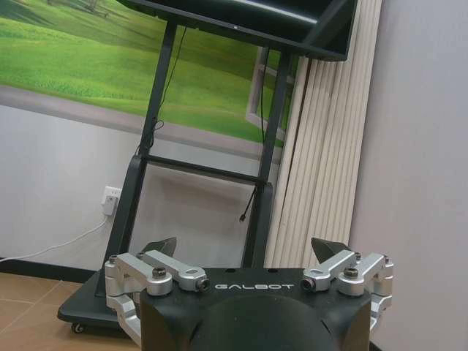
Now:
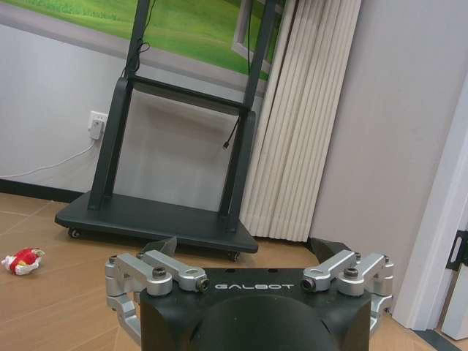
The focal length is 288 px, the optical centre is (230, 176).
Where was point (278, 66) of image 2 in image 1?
[293, 136]
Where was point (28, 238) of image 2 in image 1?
[27, 336]
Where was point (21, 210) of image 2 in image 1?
[26, 297]
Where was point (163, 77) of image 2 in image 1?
[177, 150]
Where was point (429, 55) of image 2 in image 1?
[453, 123]
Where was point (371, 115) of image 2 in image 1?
[396, 182]
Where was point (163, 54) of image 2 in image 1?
[177, 128]
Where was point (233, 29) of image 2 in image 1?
[246, 101]
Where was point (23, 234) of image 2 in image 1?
[22, 331]
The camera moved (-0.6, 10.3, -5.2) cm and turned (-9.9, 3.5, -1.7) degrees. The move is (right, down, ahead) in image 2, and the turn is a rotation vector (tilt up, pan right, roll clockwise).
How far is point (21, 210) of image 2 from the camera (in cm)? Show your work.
Same point in image 1: (26, 297)
Lens distortion: small
Without the rotation = (26, 297) rotated by (9.9, -3.5, 1.7) degrees = (8, 240)
Parallax in y = 240 - 210 = 30 px
Pixels from centre = 240 - 176 = 64 px
Depth = (focal length * move down - pixels from centre * move ahead) / parallax = (288 * 10.3 - 64 * (-5.2)) / 30 = (2966.4 - (-332.8)) / 30 = 3299.2 / 30 = 110.0 cm
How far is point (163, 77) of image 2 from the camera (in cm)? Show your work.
Same point in image 1: (177, 150)
Lens distortion: small
Without the rotation = (177, 150) rotated by (9.9, -3.5, 1.7) degrees = (158, 96)
Parallax in y = 96 - 77 = 19 px
Pixels from centre = 96 - 176 = -80 px
Depth = (focal length * move down - pixels from centre * move ahead) / parallax = (288 * 10.3 - (-80) * (-5.2)) / 19 = (2966.4 - 416) / 19 = 2550.4 / 19 = 134.2 cm
